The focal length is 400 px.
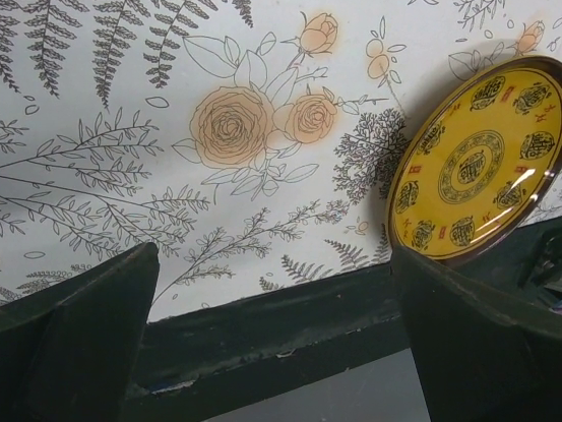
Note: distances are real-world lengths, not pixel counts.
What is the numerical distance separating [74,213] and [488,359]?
0.166 metres

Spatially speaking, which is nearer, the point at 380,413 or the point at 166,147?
the point at 166,147

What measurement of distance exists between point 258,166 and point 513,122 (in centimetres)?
17.6

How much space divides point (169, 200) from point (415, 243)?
172 mm

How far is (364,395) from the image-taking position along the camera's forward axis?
39.8 cm

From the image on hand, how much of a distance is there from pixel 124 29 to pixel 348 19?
0.316 ft

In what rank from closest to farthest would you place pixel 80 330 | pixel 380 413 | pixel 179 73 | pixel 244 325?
1. pixel 80 330
2. pixel 179 73
3. pixel 244 325
4. pixel 380 413

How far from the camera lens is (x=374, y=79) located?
0.202m

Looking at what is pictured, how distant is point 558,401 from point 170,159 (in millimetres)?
160

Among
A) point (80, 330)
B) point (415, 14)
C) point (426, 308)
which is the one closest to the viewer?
point (80, 330)

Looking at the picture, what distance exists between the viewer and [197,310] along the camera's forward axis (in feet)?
0.791

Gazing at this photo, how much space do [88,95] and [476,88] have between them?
0.659ft

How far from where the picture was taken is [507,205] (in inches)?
11.78

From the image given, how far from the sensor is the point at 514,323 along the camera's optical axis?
0.076 metres

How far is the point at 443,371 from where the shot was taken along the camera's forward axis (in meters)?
0.104

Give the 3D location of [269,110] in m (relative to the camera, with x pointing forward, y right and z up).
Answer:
(0.187, -0.005, 0.047)

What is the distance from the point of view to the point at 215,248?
21.9 centimetres

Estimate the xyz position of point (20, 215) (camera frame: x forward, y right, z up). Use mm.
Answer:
(166, -110, -2)

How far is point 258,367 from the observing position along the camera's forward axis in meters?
0.297

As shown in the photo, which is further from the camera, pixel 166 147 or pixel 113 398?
pixel 166 147

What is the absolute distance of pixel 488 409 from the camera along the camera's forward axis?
0.271 feet

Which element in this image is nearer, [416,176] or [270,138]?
[270,138]

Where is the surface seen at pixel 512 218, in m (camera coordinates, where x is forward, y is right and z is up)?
(0.301, 0.175, -0.005)
